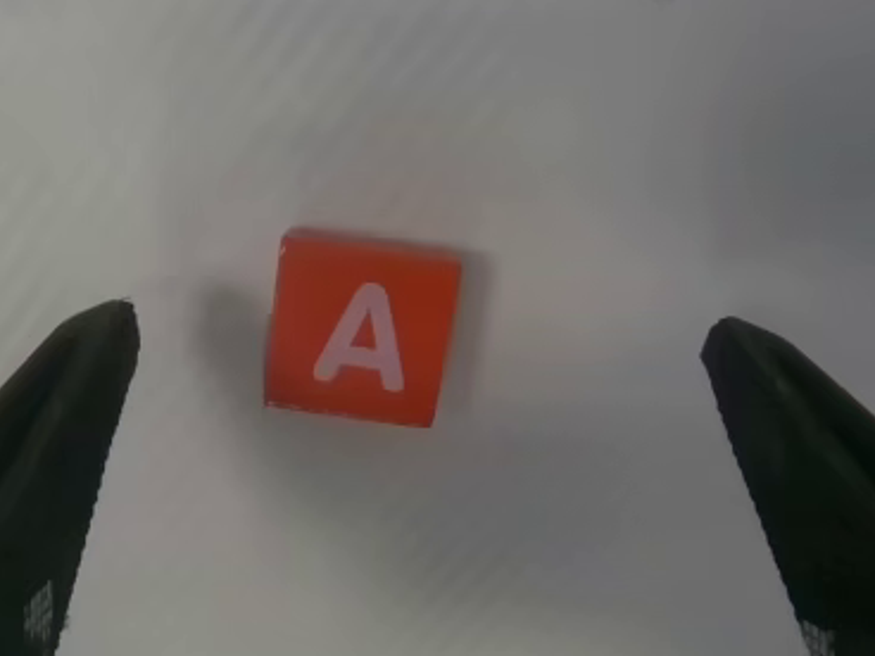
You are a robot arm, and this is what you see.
the block breadth - 0.029 metres
the block distance from lens - 0.129 metres
